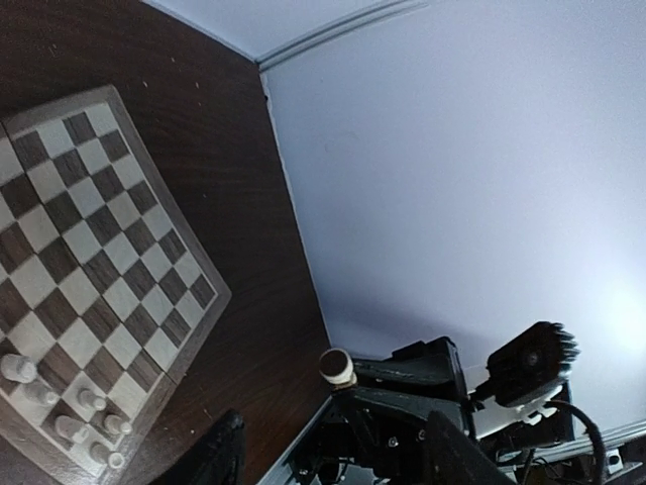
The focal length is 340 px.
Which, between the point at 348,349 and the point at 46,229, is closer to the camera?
the point at 46,229

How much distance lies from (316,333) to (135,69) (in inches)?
20.92

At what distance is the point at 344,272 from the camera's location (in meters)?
0.716

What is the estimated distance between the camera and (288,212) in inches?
25.41

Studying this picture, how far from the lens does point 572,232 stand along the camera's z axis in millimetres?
542

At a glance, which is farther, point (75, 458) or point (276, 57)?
point (276, 57)

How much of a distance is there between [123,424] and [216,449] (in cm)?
22.9

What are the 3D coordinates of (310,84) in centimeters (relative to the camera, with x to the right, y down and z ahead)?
(-4.8, -37.3, 69.4)

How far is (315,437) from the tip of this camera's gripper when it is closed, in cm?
49.0

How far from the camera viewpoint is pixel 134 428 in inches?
9.17

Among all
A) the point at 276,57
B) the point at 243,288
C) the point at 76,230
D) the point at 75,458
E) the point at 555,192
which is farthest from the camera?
the point at 276,57

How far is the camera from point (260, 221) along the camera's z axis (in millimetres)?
548

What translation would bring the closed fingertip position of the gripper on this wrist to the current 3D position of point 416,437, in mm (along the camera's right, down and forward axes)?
(50, 60, 90)

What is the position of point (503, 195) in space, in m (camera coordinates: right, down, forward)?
(0.324, -0.107, 0.584)

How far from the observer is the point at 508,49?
0.536 m

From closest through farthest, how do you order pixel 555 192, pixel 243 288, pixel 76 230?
pixel 76 230
pixel 243 288
pixel 555 192

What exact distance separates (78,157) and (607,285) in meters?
0.840

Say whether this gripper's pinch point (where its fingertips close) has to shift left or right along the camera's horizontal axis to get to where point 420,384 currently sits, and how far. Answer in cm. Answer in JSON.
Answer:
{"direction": "right", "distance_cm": 4.9}

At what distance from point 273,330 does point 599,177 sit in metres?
0.662

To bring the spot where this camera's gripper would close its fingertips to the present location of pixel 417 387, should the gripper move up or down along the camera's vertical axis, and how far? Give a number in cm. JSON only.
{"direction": "down", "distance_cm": 2.4}

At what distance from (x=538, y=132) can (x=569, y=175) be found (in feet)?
0.332

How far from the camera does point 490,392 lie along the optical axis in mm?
181

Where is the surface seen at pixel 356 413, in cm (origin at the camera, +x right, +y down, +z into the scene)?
(1.3, 8.8, 17.1)

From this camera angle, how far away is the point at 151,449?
0.858ft

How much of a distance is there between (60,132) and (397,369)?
1.075 ft

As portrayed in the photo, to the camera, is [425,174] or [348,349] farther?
[348,349]

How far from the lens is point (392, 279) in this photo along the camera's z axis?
2.236ft
